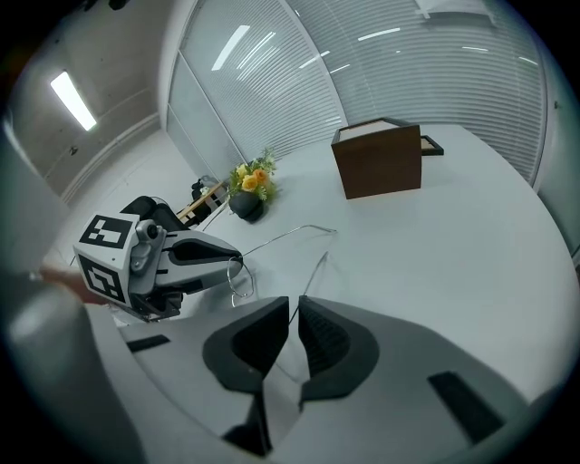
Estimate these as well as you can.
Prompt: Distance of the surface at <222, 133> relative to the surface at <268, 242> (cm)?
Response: 161.7

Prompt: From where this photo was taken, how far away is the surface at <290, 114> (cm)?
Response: 73.5

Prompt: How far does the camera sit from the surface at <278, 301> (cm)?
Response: 10.3

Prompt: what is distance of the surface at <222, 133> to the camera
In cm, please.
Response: 121.4

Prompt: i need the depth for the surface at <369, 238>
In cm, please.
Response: 15.6

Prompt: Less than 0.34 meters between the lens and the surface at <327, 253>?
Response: Yes

